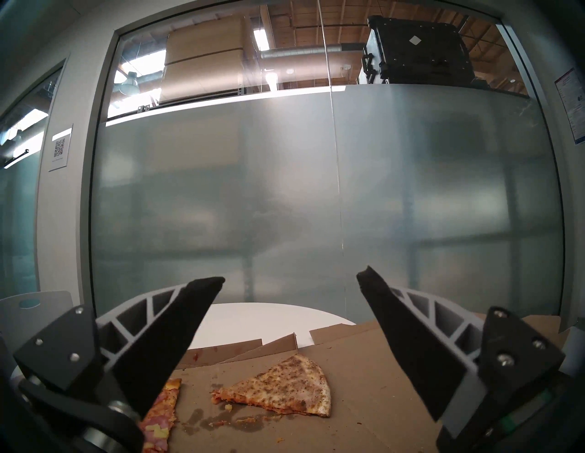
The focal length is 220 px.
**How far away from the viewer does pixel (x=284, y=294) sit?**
39.0 in

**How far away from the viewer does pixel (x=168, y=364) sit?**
2.8 in

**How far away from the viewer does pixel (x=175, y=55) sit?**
47.7 in

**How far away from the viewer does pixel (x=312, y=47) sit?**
46.7 in

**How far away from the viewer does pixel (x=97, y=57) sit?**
44.7 in

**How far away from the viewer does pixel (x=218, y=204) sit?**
41.4 in

